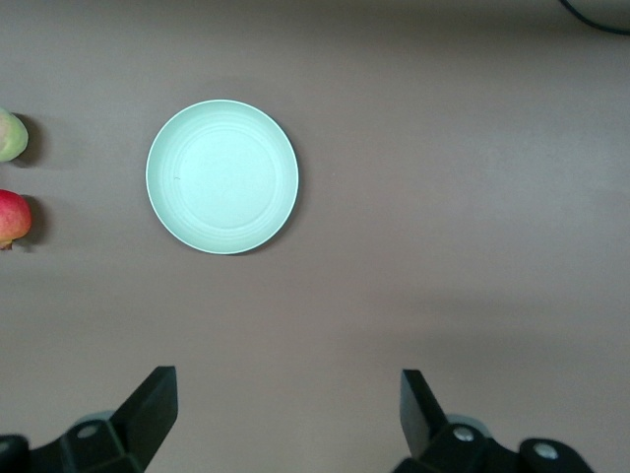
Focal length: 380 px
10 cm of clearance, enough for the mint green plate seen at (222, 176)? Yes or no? no
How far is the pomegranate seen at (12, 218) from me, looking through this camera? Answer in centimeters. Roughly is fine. I'd estimate 54 cm.
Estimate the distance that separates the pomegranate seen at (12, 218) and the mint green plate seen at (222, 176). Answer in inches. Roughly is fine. Roughly 12 in.
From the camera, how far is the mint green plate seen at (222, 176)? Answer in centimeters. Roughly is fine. I'd say 58 cm.
